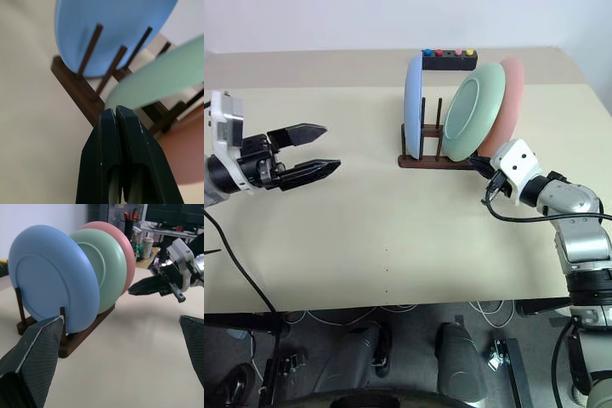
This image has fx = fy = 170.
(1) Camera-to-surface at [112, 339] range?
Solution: 32.2 centimetres
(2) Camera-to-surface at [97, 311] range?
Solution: 25.7 centimetres
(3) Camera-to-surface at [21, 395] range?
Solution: 5.9 centimetres
